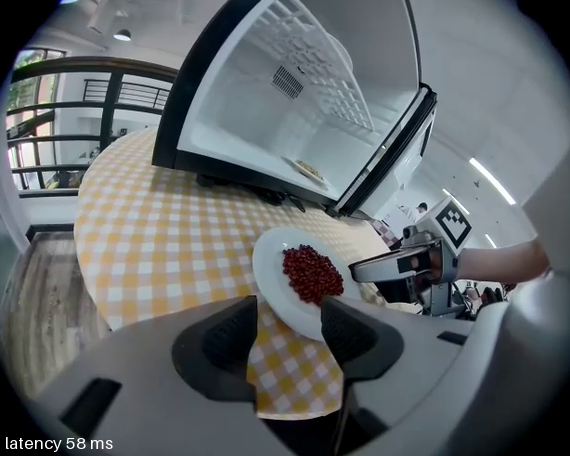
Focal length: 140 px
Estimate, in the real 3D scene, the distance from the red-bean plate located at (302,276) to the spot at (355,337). Approx. 8.6 cm.
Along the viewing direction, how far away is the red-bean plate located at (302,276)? Approx. 14.6 cm.
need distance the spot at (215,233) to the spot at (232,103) Approx. 29.9 cm.
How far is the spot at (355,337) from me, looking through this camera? Approx. 6.3 cm.
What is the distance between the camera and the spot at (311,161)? Approx. 42.8 cm.
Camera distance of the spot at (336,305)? Approx. 9.0 cm.
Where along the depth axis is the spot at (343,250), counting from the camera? Approx. 27.9 cm.
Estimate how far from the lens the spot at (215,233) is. Approx. 14.5 cm.
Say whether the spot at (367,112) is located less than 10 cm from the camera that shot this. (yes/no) No.
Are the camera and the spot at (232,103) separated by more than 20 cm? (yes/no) Yes.
